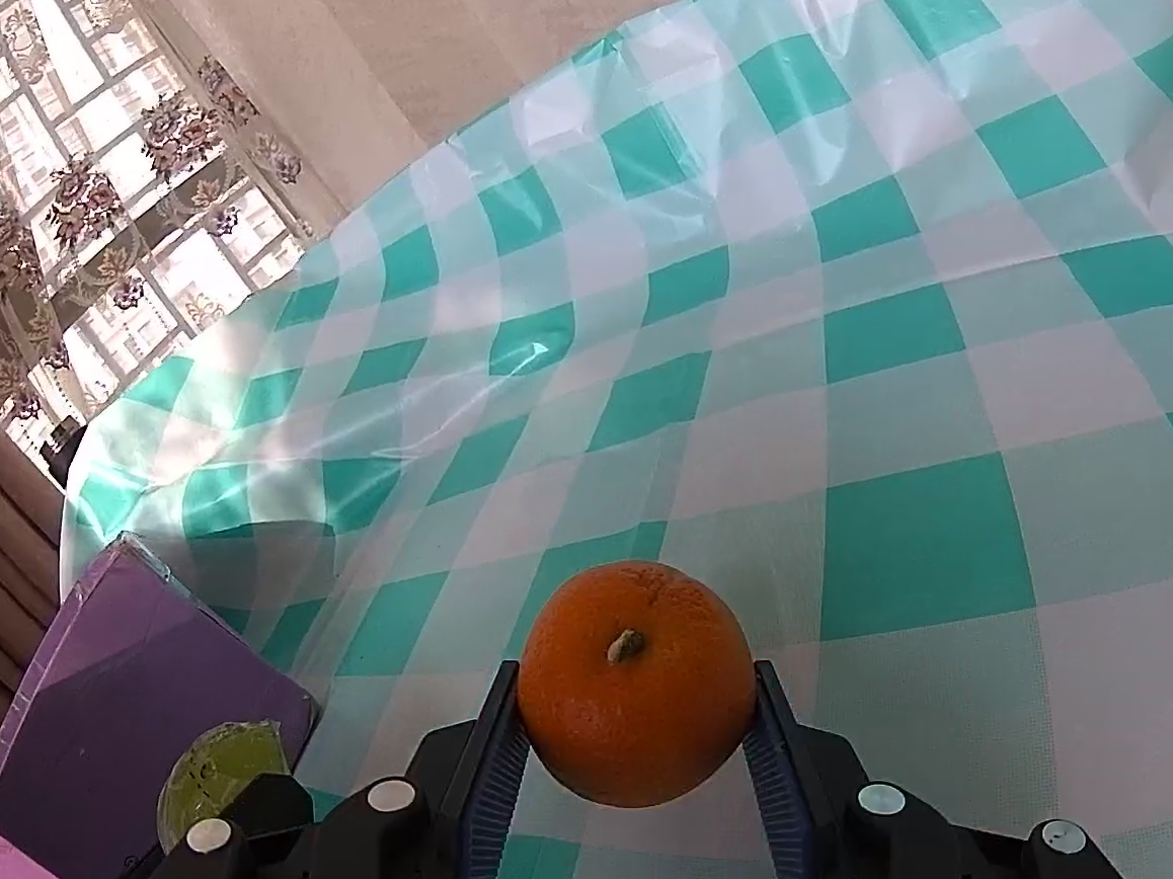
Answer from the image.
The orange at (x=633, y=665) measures 4.1 centimeters across.
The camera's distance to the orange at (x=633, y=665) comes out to 10.0 centimeters.
